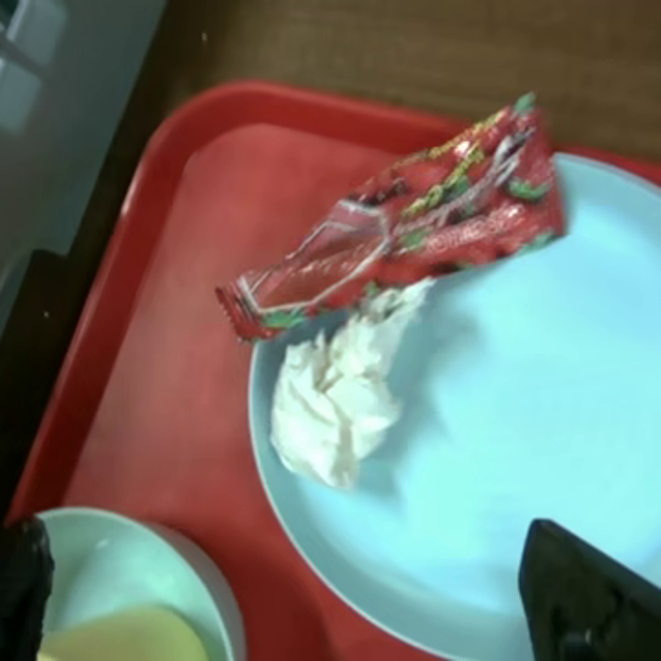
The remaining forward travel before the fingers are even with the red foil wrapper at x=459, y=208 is fifteen centimetres.
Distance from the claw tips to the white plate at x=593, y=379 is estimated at seventeen centimetres.
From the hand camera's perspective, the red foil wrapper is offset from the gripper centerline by two centimetres up.
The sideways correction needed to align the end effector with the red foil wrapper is six centimetres right.
